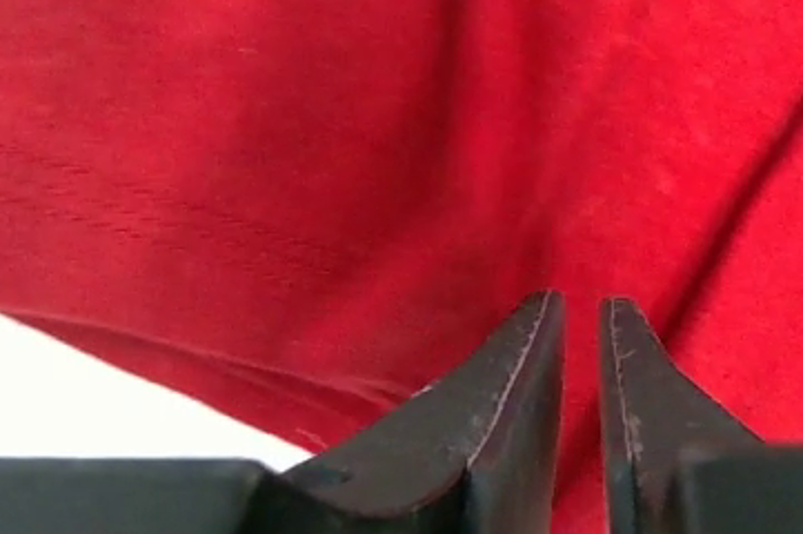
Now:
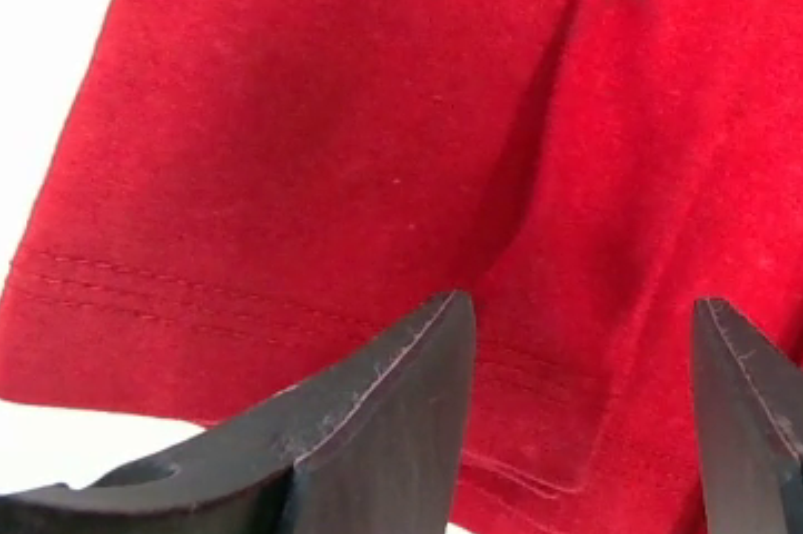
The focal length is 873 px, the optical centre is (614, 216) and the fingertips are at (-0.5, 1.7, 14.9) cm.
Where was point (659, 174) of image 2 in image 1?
[557, 71]
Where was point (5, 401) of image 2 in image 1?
out of view
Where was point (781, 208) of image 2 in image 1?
[686, 123]
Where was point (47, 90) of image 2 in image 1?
out of view
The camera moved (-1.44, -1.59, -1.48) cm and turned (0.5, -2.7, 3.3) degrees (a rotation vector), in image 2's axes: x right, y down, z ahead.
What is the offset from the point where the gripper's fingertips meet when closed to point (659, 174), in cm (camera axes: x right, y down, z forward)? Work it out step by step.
Same point in image 1: (557, 71)
Lens distortion: small
Without the rotation = (557, 71) rotated by (-0.5, 2.7, -3.3) degrees = (590, 81)
Shift in y = 81 - 174 = -93 px
Pixels from centre = 81 - 216 = -135 px
Depth = (focal length × move down - pixels from centre × move ahead) / shift = (873 × (-1.59) - (-135) × (-1.48)) / (-93) = (-1388.07 - 199.8) / (-93) = -1587.87 / (-93) = 17.1 cm
Right of the camera = (x - centre x) × depth / focal length = (659 - 614) × 17.1 / 873 = 0.9 cm
Down from the camera = (y - centre y) × depth / focal length = (174 - 216) × 17.1 / 873 = -0.8 cm
Offset = (right, down, depth) - fingertips = (0.9, -0.8, 17.1) - (-0.5, 1.7, 14.9) = (1.4, -2.5, 2.2) cm
Is that point where the fingertips would close? no
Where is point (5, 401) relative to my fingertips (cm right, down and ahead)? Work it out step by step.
Same point in image 1: out of view, so can't triangulate
Depth ≈ 14.5 cm
Right of the camera ≈ -10.3 cm
Down from the camera ≈ 3.1 cm
Offset = (right, down, depth) - fingertips = (-10.3, 3.1, 14.5) - (-0.5, 1.7, 14.9) = (-9.8, 1.4, -0.4) cm
Is that point where the fingertips would close? no
